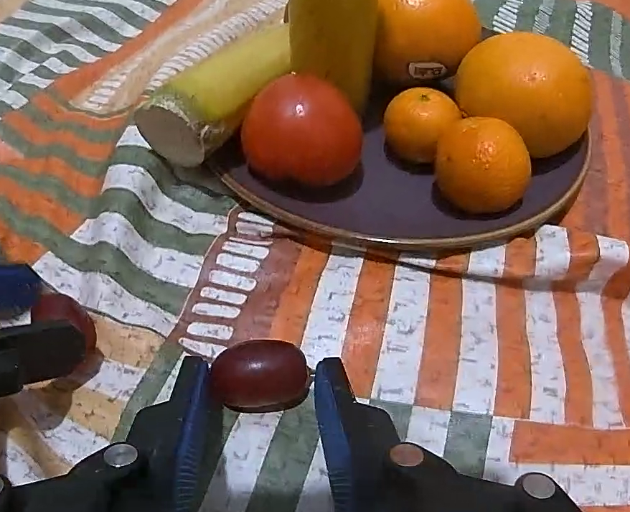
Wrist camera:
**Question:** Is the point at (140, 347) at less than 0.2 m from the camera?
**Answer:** yes

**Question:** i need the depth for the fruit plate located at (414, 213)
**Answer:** 0.16 m

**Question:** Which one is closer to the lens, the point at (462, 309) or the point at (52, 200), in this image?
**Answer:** the point at (462, 309)

